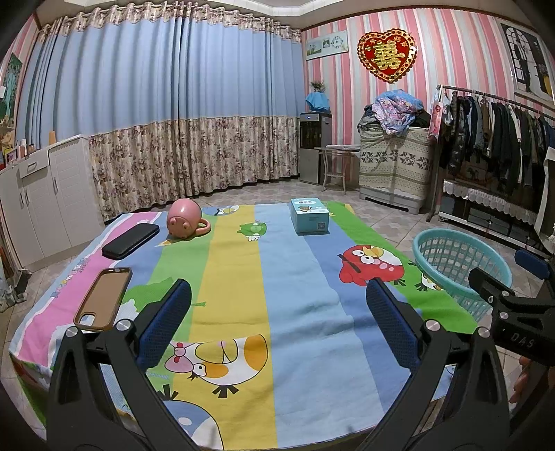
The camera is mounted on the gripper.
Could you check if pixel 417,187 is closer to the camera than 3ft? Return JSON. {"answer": false}
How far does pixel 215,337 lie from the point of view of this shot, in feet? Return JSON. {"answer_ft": 0.7}
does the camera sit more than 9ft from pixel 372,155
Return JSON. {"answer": false}
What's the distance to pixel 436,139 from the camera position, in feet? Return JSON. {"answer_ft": 4.7}
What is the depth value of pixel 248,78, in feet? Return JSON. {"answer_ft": 7.7}
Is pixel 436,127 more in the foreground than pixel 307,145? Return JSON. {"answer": true}
